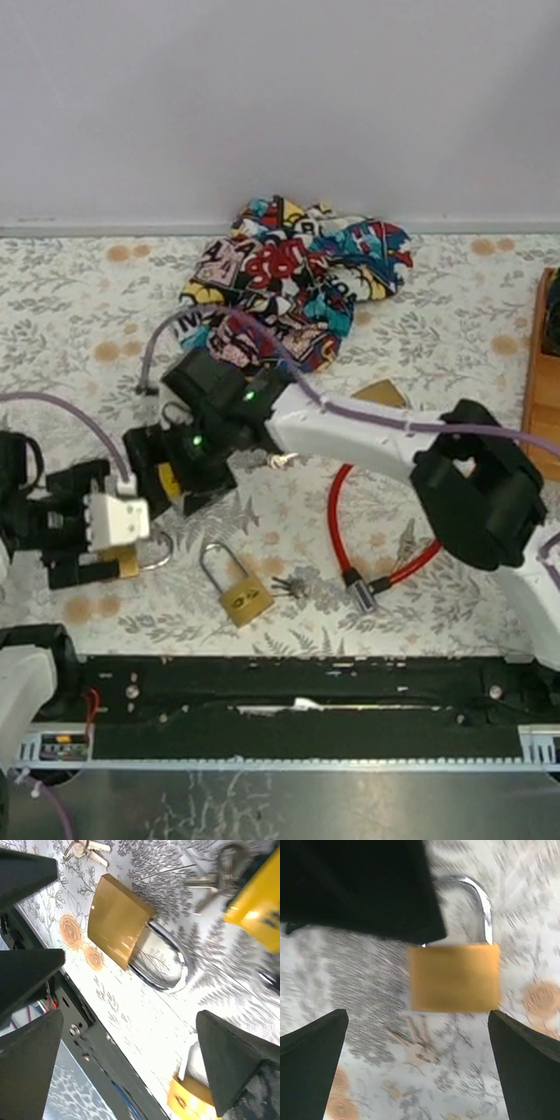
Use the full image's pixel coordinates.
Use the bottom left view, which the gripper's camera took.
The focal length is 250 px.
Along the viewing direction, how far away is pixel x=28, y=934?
32 centimetres

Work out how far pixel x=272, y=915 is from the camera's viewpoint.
12 centimetres

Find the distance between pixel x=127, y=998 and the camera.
26 centimetres

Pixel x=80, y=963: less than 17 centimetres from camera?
no

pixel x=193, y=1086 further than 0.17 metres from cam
yes

